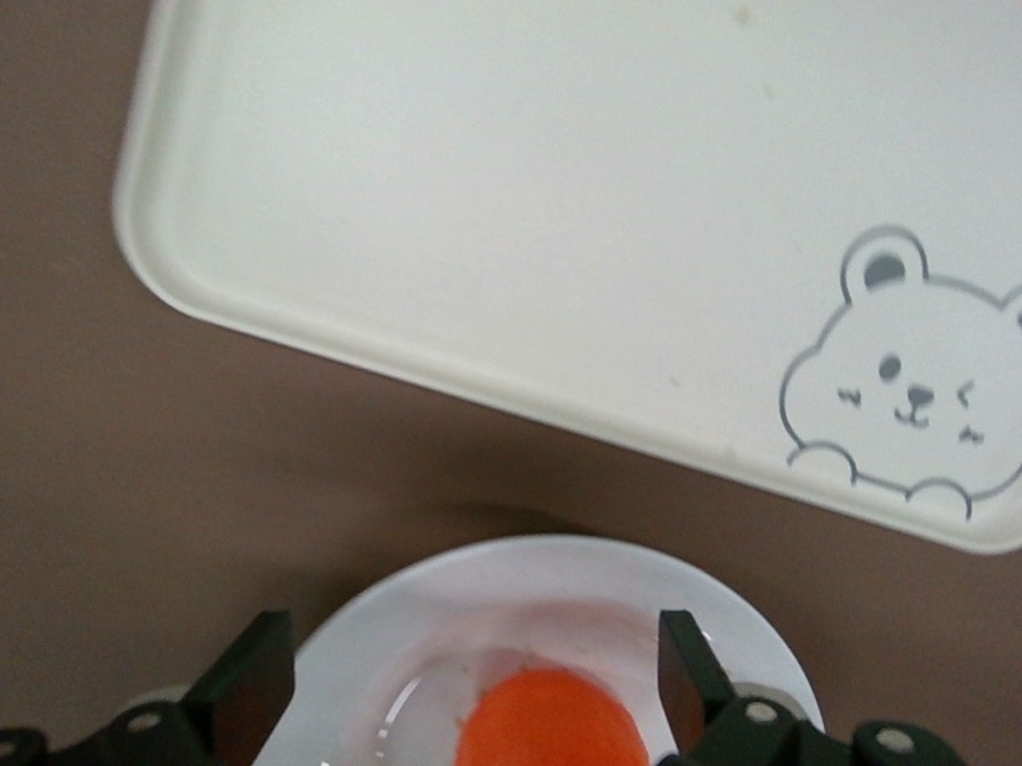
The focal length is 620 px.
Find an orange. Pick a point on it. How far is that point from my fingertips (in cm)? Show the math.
Where the fingertips would meet: pixel (477, 623), depth: about 16.4 cm
Orange: pixel (553, 726), depth: about 22.0 cm
Forward = object depth - fingertip depth = 22.0 - 16.4 = 5.6 cm
Right of the fingertips: about 2.4 cm
Down from the fingertips: about 5.8 cm
Straight-line distance = sqrt(forward^2 + right^2 + down^2) = sqrt(5.6^2 + 2.4^2 + 5.8^2) = 8.4 cm
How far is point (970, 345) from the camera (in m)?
0.24
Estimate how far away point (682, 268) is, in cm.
23.2
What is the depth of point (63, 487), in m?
0.23
